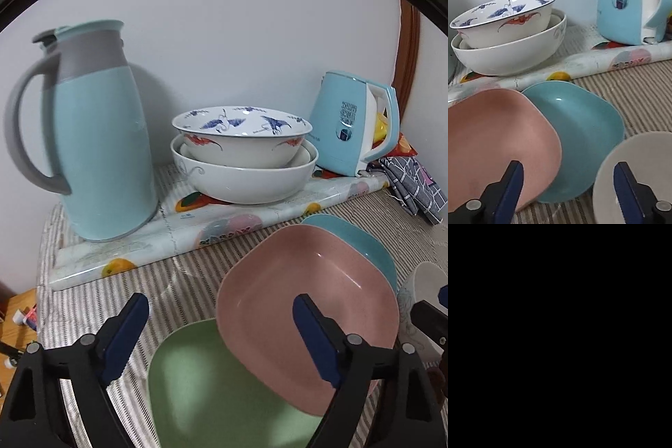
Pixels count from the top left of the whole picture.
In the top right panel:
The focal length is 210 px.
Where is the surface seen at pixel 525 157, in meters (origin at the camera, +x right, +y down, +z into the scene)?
(-0.035, 0.046, 0.200)

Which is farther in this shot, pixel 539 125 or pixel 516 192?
pixel 539 125

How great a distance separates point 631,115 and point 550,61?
0.152 meters

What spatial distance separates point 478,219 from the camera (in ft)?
0.231

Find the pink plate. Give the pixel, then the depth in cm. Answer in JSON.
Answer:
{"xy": [487, 139], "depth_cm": 21.7}

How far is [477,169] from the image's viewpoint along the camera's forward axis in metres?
0.197

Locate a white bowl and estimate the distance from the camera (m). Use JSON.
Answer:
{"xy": [664, 180], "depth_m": 0.173}

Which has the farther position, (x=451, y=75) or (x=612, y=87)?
(x=451, y=75)

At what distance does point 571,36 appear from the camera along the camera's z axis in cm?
40.8

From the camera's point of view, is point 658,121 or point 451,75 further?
point 451,75

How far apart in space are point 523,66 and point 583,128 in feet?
0.397

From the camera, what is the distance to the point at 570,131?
243 millimetres

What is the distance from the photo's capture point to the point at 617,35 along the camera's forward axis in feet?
1.170

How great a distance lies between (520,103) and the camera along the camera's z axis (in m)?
0.214

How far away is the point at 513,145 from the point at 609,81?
0.581 feet

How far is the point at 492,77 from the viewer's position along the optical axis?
316 millimetres

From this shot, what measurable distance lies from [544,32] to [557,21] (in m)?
0.082

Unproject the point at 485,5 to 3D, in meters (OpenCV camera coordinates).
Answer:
(-0.146, -0.207, 0.345)

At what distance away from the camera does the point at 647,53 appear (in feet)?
1.019
